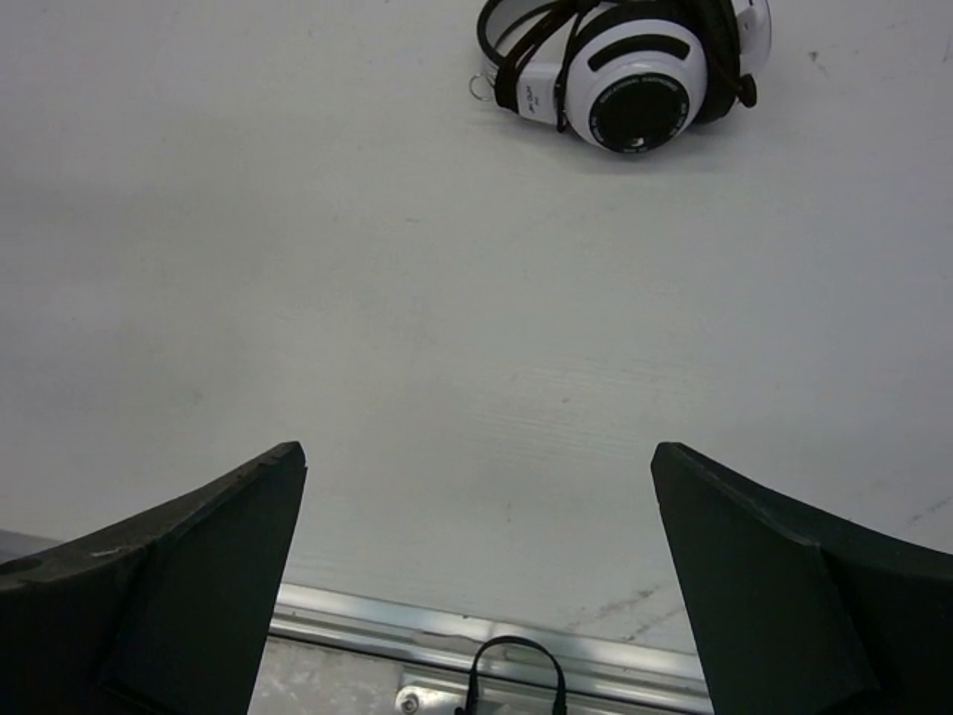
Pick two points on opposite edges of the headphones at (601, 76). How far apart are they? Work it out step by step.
Physical size: about 20.5 cm
Endpoints: (483, 76), (752, 76)
Apparent size = 752 - 483 = 269 px
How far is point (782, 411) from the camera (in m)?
0.394
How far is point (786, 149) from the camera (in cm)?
44.4
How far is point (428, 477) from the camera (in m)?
0.403
